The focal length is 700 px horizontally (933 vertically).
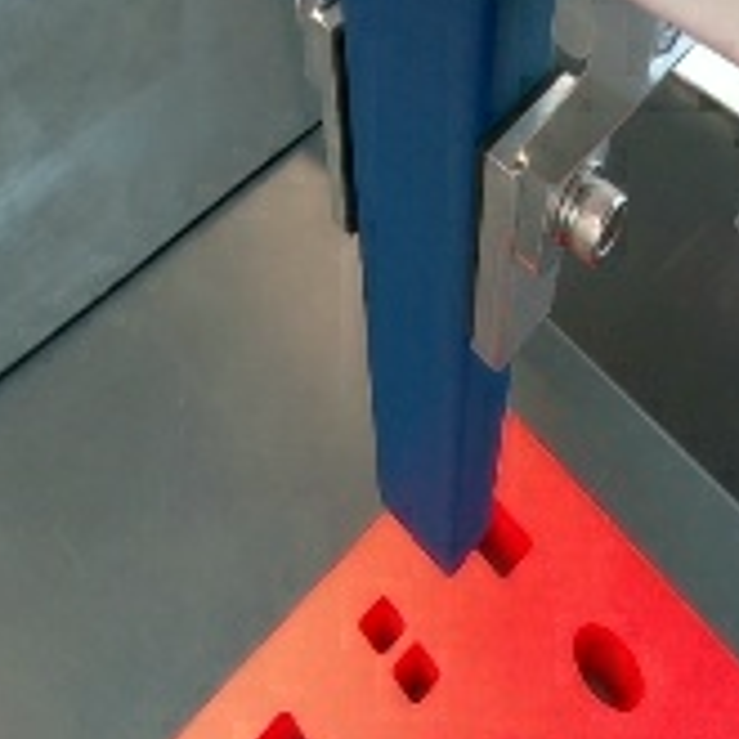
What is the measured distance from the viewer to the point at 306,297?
1.681 feet

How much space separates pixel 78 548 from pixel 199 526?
7.5cm

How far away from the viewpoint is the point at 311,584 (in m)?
0.414

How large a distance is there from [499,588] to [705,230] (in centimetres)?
19.0

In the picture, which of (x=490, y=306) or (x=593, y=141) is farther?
(x=490, y=306)

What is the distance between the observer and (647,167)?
0.401 m

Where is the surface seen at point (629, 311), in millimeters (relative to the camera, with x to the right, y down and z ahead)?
(166, -28, 439)

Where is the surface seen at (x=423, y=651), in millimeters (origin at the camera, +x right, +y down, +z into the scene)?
(27, 106, 345)

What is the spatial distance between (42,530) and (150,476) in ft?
0.225

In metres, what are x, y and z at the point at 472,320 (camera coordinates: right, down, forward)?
(0.021, -0.008, 0.144)

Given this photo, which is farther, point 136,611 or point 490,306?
point 136,611

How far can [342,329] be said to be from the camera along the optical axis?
49.8 centimetres

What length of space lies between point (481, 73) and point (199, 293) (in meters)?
0.435

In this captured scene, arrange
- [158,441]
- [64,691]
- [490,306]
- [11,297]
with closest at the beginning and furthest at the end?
[490,306] < [64,691] < [158,441] < [11,297]

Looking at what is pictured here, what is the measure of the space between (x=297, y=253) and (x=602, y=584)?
0.955 ft

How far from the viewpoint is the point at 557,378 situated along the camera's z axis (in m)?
0.470

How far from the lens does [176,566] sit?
1.393 ft

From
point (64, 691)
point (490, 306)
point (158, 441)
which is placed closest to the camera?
point (490, 306)

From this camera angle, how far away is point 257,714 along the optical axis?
0.333 m

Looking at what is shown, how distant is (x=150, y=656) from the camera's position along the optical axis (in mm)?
401

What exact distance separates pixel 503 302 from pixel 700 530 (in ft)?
1.128

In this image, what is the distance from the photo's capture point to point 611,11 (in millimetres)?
97

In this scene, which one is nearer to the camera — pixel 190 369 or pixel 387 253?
pixel 387 253
